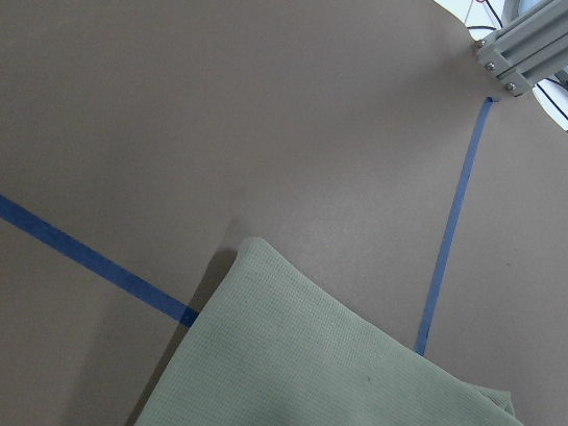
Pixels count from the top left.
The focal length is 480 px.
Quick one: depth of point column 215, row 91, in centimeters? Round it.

34 cm

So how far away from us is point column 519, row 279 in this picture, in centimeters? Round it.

43 cm

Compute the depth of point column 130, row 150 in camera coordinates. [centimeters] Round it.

30 cm

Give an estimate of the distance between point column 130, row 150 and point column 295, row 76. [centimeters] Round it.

15 cm

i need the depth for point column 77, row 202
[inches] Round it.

11 in

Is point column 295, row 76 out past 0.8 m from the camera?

No

